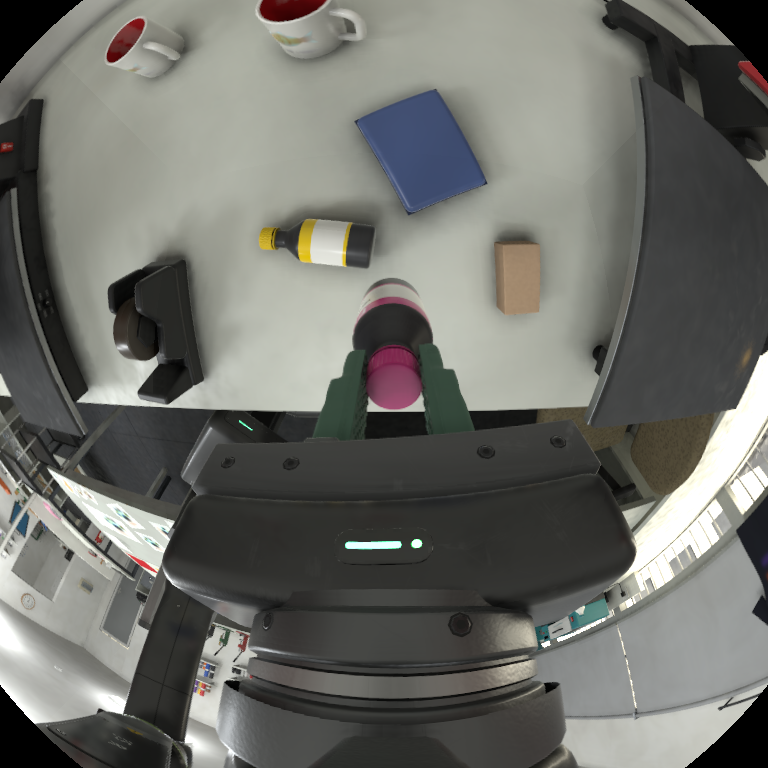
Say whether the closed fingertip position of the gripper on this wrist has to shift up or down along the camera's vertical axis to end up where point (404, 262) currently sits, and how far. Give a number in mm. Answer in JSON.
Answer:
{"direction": "up", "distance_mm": 140}

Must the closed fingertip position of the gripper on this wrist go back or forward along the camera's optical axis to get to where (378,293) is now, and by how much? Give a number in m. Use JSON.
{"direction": "forward", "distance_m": 0.036}

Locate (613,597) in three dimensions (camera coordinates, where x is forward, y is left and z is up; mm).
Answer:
(1340, -1774, -1651)

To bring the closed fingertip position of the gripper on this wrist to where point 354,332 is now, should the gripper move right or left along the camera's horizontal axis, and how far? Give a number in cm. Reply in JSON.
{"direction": "left", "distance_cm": 2.4}

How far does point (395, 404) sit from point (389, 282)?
0.118 meters

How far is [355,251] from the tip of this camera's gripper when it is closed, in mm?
186

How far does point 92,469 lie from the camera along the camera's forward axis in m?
2.253

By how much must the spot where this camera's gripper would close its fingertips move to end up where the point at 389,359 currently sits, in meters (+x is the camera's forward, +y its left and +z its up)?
(-0.025, 0.003, 0.000)

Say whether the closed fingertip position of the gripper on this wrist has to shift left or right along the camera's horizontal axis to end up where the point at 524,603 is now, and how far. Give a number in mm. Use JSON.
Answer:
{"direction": "right", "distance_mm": 20}

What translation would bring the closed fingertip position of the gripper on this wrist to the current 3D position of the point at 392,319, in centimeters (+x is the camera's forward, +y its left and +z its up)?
(0.5, 0.0, 2.6)

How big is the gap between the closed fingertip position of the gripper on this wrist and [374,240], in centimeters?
21.3

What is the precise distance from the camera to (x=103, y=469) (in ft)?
7.201

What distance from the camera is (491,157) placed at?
264 millimetres

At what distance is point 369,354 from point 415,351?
27mm

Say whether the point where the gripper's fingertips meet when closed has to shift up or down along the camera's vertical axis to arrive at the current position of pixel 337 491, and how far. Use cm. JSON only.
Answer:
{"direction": "down", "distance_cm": 3.7}

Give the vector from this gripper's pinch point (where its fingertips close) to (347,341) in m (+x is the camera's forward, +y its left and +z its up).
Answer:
(0.243, 0.056, 0.047)

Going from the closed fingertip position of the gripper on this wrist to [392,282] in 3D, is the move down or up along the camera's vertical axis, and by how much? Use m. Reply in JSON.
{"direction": "up", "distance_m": 0.068}

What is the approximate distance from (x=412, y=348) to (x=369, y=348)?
0.99 inches

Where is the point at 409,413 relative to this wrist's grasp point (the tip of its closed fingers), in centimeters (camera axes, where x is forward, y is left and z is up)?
(139.5, -13.0, -16.9)

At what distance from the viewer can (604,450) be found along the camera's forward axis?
1.084m
